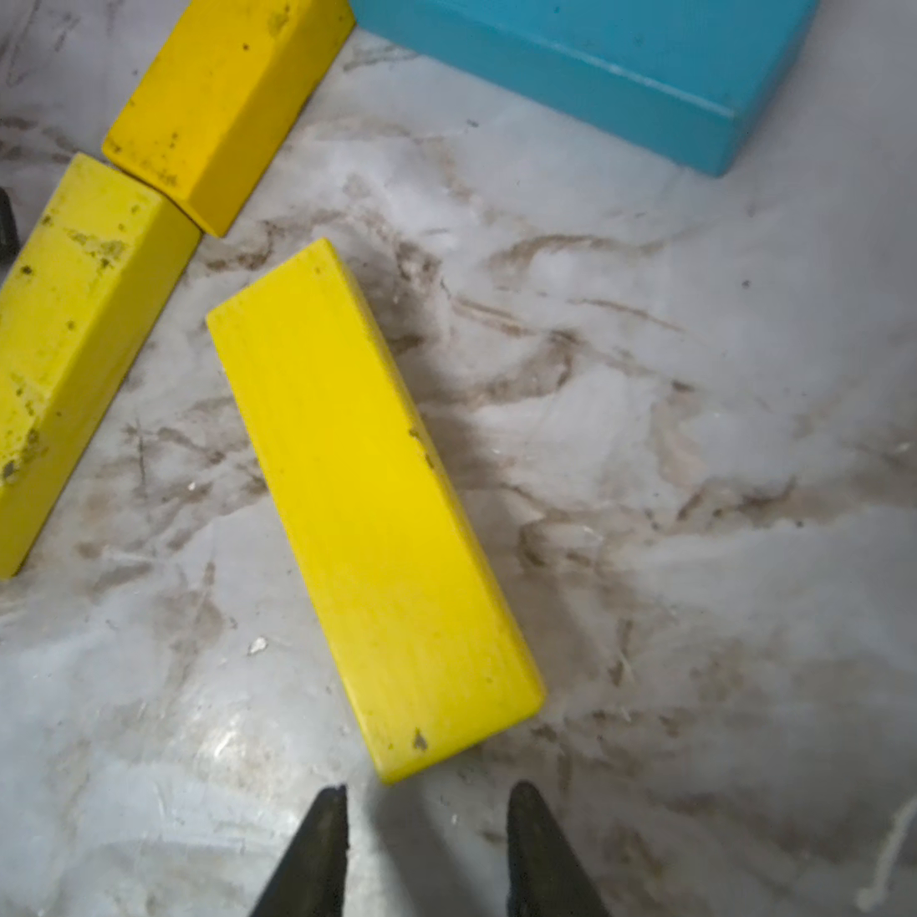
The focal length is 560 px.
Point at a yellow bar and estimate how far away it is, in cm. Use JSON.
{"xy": [198, 134], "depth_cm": 12.0}
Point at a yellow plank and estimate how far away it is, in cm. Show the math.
Location: (432, 656)
Endpoints: (254, 283), (469, 745)
Span in pixels = sqrt((469 - 254)**2 + (745 - 283)**2) = 510 px
Physical span ~ 8.8 cm
Distance = focal length * physical span / span in pixels = 560 * 8.8 / 510 = 9.7 cm
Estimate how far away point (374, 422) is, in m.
0.099
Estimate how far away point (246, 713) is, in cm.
11.3
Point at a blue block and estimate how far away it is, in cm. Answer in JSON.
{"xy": [666, 71], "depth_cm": 9.6}
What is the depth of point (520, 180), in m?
0.115
